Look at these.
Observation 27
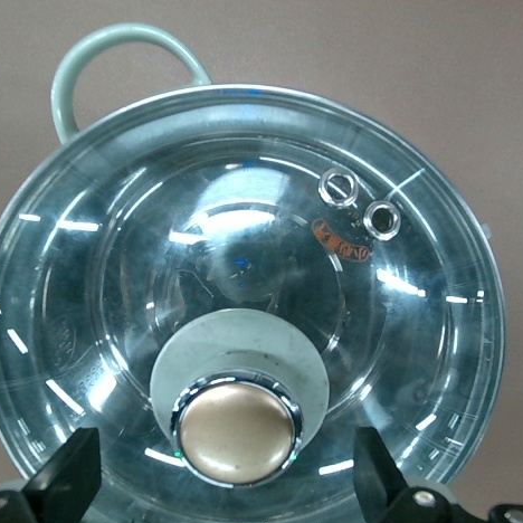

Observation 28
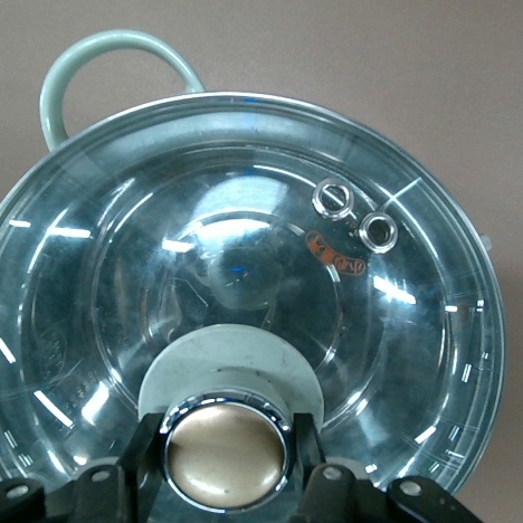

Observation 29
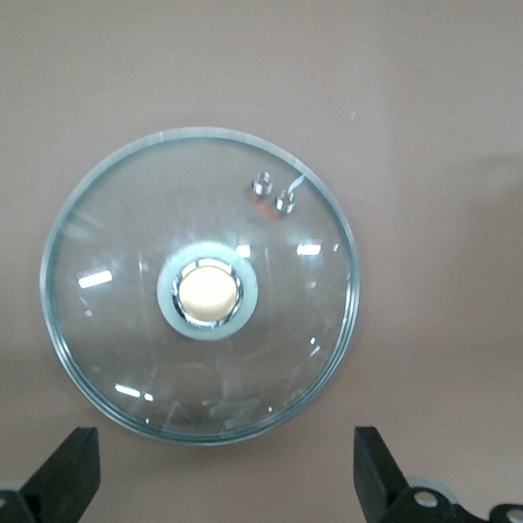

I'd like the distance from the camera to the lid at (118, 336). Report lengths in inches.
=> 12.8 in
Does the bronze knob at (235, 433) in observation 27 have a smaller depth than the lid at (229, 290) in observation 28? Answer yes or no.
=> yes
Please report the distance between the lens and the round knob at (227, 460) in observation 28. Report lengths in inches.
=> 5.5 in
